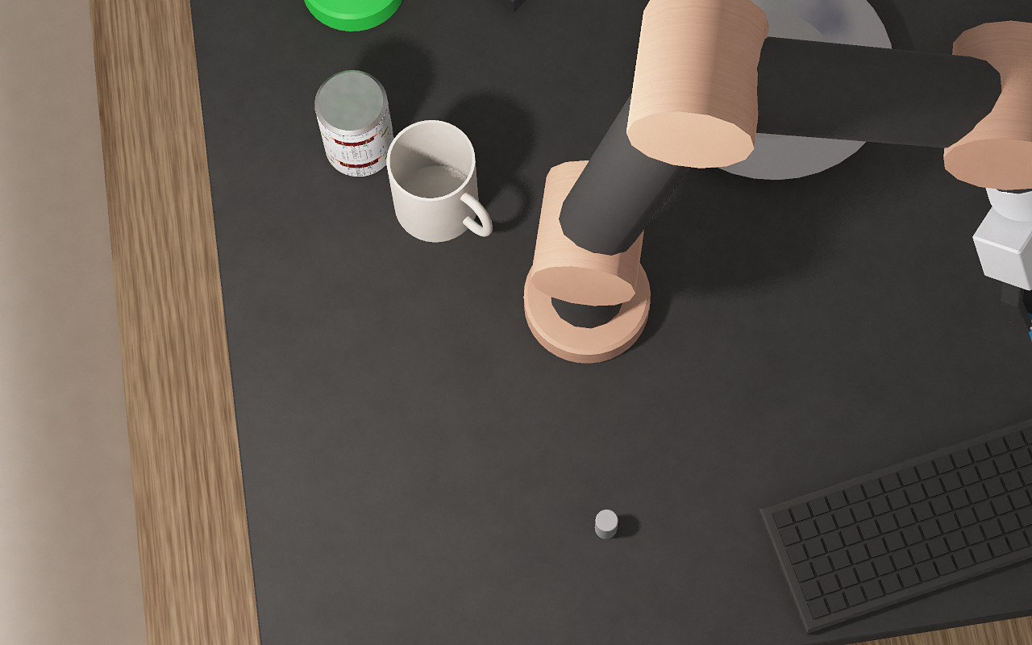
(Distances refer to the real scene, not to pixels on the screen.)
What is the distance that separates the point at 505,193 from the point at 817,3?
401 millimetres

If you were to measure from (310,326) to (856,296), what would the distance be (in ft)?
1.853

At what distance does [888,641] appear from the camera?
280.8 cm

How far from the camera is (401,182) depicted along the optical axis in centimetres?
210.5

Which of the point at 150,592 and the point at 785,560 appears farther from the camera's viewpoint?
the point at 150,592

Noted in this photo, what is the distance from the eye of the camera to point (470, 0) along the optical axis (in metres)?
2.190

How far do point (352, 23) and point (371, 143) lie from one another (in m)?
0.179

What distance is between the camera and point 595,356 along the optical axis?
202.5 centimetres

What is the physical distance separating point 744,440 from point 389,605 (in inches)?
15.43

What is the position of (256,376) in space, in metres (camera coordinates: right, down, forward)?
(-0.265, 0.056, 2.047)

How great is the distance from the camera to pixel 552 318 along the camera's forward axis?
6.650 feet

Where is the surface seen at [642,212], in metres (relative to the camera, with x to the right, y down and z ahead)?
(0.109, -0.095, 1.727)

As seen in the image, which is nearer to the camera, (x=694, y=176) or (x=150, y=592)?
(x=694, y=176)

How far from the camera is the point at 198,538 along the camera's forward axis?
2.871m

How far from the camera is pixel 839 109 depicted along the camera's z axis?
1.564 m

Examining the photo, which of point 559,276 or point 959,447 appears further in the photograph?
point 959,447

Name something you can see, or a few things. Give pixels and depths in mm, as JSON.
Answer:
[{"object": "can", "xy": [354, 122], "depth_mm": 2021}, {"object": "cylinder", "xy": [606, 524], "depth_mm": 1956}]

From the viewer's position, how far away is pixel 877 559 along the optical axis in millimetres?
1957
